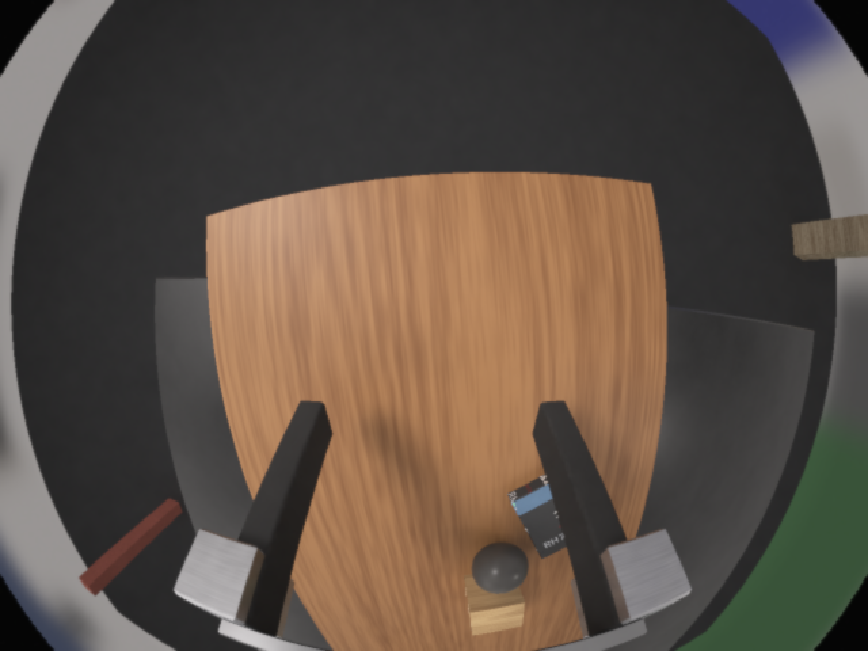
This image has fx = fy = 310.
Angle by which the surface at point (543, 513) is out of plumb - 90°
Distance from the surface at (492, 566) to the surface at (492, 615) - 0.055 metres
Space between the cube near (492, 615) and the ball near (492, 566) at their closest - 0.007 metres
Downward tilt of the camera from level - 85°
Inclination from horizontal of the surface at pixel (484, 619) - 0°
